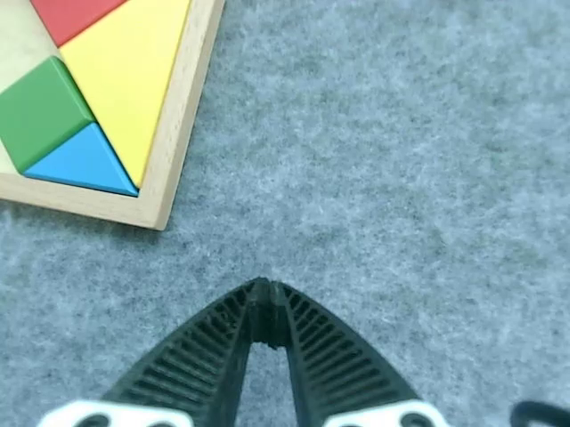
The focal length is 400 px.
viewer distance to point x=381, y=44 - 15 cm
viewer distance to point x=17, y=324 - 15 cm
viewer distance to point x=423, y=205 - 14 cm
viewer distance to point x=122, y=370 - 14 cm
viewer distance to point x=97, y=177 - 15 cm
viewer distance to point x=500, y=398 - 13 cm
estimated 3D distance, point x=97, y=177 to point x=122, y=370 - 7 cm
